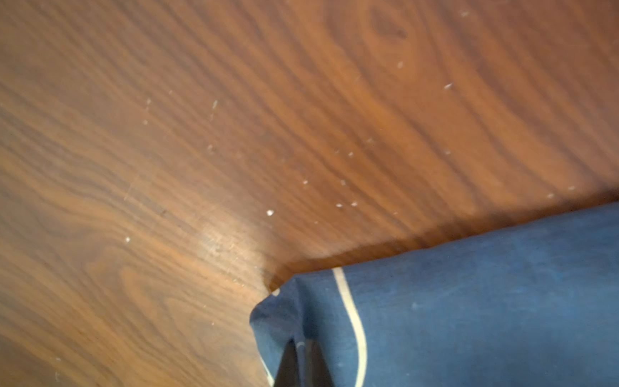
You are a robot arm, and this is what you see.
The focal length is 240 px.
- est. distance the pillowcase at pixel (477, 310) to point (219, 25): 18.6 centimetres
- the pillowcase at pixel (477, 310) camera distance: 13.0 centimetres
- sensor-to-point (219, 25) distance: 11.1 centimetres
